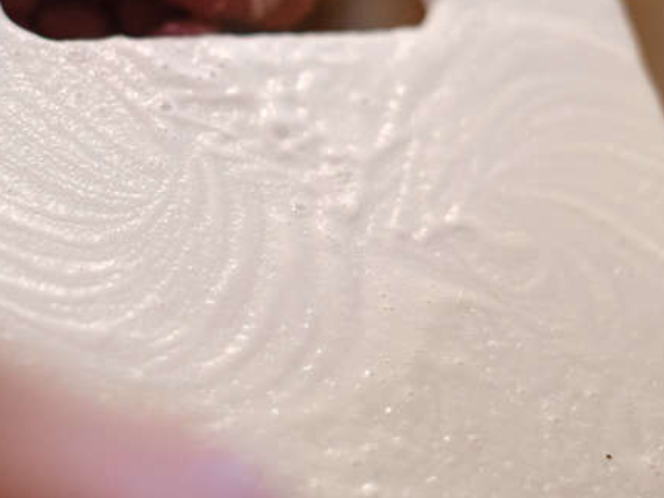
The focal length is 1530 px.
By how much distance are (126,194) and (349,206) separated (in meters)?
0.06

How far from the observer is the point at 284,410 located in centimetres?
36

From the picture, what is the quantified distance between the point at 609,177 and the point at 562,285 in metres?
0.04

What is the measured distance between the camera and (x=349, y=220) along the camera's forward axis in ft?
1.32

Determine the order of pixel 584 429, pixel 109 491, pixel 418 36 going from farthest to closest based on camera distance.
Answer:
pixel 418 36
pixel 584 429
pixel 109 491

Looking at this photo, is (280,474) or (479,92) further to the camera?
(479,92)

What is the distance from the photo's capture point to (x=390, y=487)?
35 centimetres

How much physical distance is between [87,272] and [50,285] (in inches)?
0.4

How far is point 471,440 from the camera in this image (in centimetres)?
37

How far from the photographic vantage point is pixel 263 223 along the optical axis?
1.30 ft

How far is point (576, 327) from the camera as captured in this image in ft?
1.30

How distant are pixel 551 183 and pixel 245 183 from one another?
9 centimetres

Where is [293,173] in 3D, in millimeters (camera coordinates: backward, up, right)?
(-407, 20, -10)

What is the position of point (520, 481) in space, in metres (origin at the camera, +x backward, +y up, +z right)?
(-0.36, -0.05, 0.04)

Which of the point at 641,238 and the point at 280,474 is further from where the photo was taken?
the point at 641,238

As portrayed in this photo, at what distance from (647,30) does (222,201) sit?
117 centimetres

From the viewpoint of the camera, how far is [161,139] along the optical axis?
41cm

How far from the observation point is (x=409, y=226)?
0.41 metres

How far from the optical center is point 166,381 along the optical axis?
1.19 feet

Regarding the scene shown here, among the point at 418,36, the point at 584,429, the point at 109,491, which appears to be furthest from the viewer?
the point at 418,36

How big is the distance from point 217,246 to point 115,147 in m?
0.04

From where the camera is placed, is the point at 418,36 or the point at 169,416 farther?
the point at 418,36

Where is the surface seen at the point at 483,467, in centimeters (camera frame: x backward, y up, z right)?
(-36, -5, 4)
